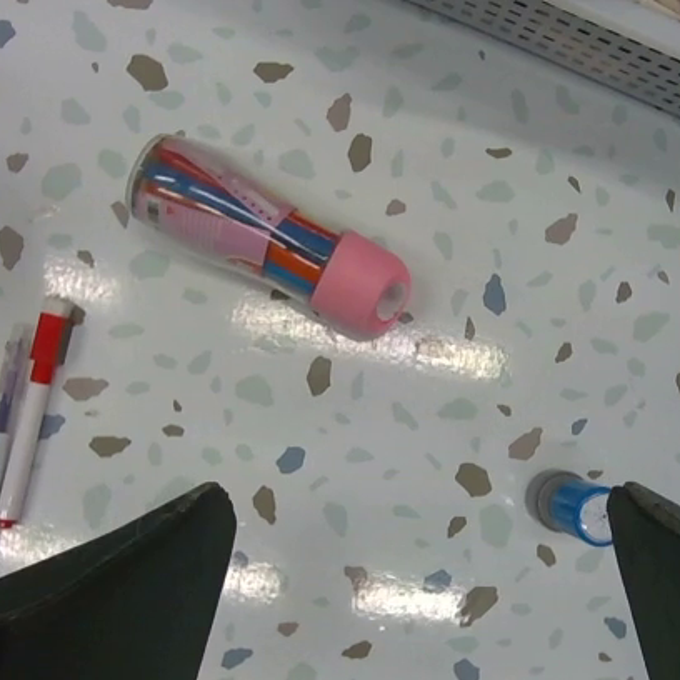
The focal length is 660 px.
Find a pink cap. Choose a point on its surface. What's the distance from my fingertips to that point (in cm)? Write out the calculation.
Where the fingertips would meet: at (418, 489), depth ~ 14.9 cm
Pink cap: at (362, 292), depth ~ 30.1 cm
Forward = object depth - fingertip depth = 30.1 - 14.9 = 15.2 cm
Right of the fingertips ~ -2.7 cm
Down from the fingertips ~ -7.2 cm
Distance = sqrt(forward**2 + right**2 + down**2) = sqrt(15.2**2 + (-2.7)**2 + (-7.2)**2) = 17.0 cm
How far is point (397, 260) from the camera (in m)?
0.315
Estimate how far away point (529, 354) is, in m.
0.356
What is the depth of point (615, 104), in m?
0.364
